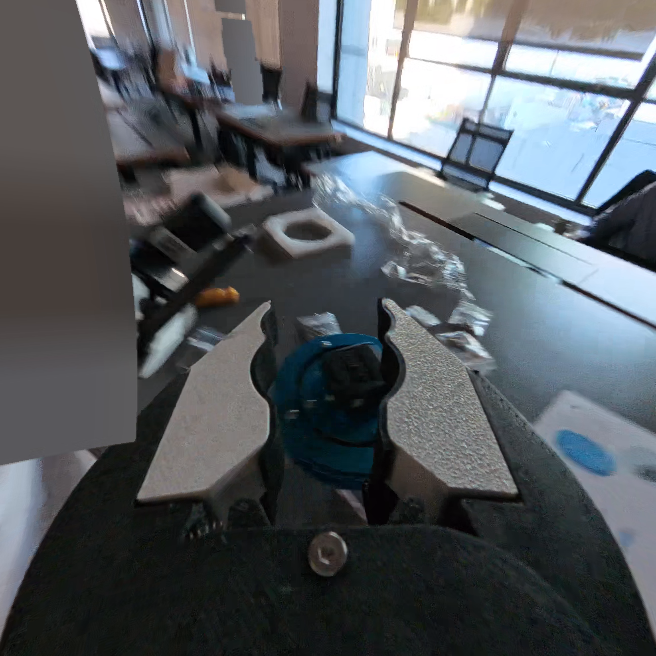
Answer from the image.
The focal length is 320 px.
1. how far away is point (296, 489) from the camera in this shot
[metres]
It's about 0.25m away.
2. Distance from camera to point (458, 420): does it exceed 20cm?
No.
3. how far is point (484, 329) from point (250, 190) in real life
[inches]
Straight line: 58in.
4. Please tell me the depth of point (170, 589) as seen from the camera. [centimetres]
Somewhere near 5cm.
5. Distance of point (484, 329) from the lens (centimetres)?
Approximately 41cm.
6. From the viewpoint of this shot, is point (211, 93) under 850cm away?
Yes.
